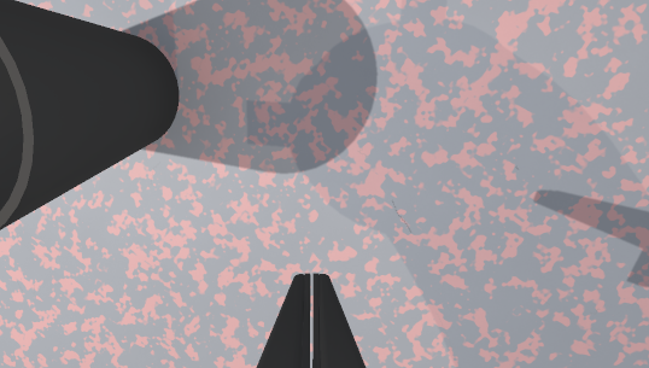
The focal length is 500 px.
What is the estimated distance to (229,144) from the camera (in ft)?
0.756

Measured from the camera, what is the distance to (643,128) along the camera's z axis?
20.0cm

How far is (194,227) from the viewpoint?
0.244m

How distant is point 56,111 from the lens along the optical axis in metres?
0.134

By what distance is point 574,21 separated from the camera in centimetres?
19.4

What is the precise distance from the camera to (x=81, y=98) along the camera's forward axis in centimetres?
14.7

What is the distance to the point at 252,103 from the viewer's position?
0.735 feet

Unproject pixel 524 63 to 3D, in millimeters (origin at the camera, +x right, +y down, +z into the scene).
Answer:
(80, -49, 201)

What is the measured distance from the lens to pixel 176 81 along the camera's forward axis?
22.7cm

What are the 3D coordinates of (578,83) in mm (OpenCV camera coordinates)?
(101, -40, 200)

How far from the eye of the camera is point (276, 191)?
0.232m
